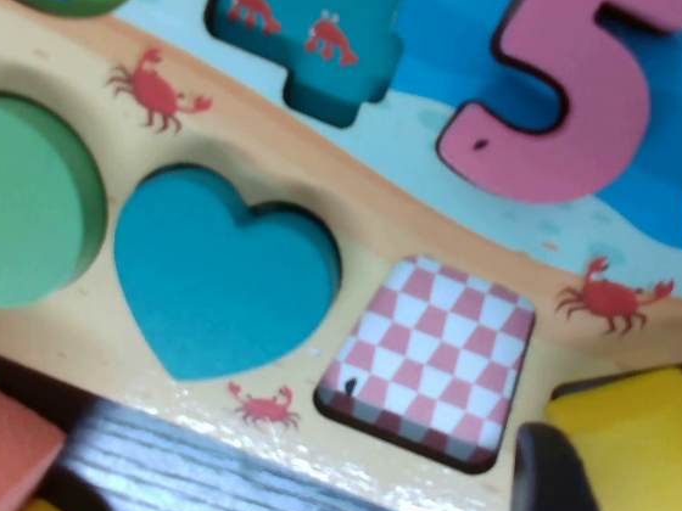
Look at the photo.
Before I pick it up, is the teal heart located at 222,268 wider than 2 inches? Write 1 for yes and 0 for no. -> 0
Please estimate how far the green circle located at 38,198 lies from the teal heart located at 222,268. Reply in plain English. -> approx 1.0 inches
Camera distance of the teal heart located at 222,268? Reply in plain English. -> Roughly 3.6 inches from the viewpoint.
